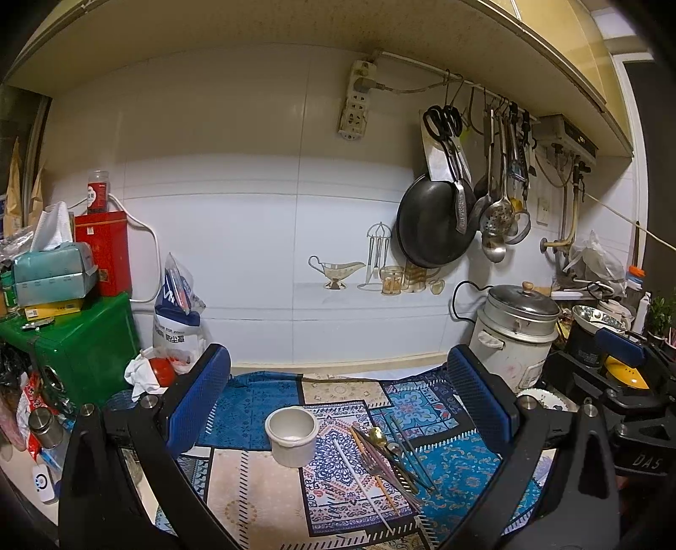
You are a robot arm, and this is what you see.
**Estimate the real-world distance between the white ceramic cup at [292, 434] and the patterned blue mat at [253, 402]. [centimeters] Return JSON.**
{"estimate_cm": 16.3}

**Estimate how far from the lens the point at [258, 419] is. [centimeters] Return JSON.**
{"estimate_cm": 49.0}

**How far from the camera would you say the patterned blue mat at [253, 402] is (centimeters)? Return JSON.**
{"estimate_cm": 54.0}

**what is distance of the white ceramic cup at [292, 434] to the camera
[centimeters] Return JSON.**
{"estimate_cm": 42.3}

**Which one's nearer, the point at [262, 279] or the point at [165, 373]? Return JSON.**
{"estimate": "point at [165, 373]"}

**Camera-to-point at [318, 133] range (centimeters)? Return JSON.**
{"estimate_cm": 51.7}

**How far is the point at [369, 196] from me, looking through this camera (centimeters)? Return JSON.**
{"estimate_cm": 57.9}

